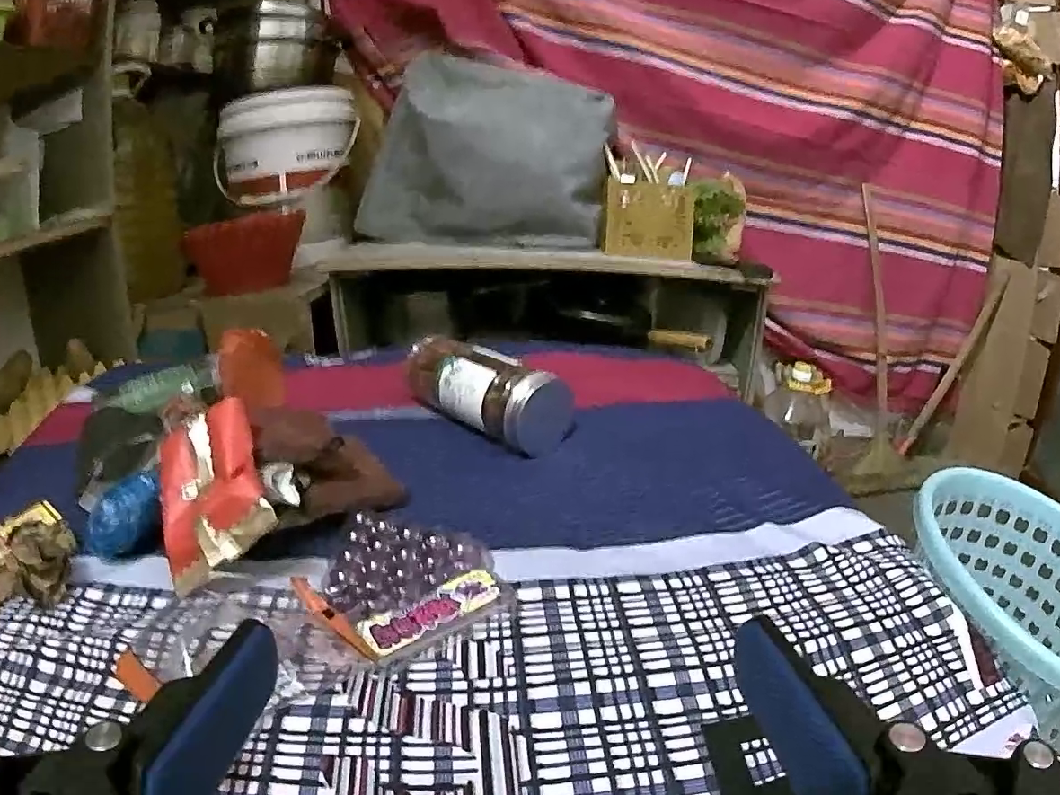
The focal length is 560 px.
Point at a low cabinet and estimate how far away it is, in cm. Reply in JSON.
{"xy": [546, 289], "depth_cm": 98.7}
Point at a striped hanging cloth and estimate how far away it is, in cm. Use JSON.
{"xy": [726, 30], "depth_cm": 90.2}
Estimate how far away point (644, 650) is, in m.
0.225
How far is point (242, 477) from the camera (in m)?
0.258
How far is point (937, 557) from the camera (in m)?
0.238
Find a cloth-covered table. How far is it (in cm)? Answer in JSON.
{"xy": [590, 460], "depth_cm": 37.7}
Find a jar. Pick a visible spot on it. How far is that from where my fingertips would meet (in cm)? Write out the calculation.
Where the fingertips would meet: at (507, 611), depth ≈ 12.9 cm
Jar: at (490, 399), depth ≈ 37.9 cm
Forward = object depth - fingertip depth = 37.9 - 12.9 = 25.0 cm
Right of the fingertips ≈ -0.9 cm
Down from the fingertips ≈ -7.7 cm
Distance = √(forward² + right² + down²) = √(25.0² + (-0.9)² + (-7.7)²) = 26.2 cm
